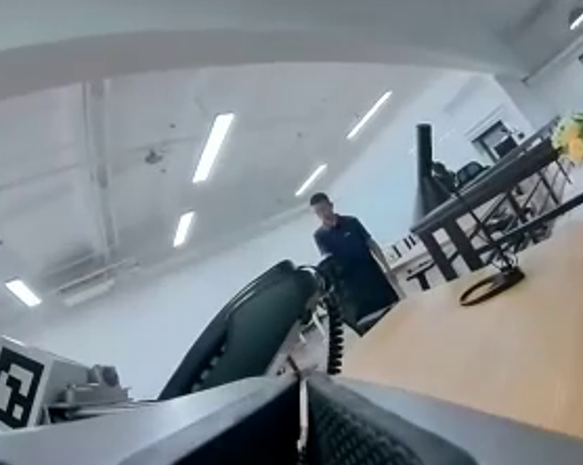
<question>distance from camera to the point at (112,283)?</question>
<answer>About 484.8 centimetres</answer>
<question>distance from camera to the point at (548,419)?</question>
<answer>About 29.2 centimetres</answer>
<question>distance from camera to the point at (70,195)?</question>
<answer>About 333.3 centimetres</answer>
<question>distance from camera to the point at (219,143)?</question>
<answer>About 330.0 centimetres</answer>
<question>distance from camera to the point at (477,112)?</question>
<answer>About 469.4 centimetres</answer>
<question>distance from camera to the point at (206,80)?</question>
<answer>About 311.6 centimetres</answer>
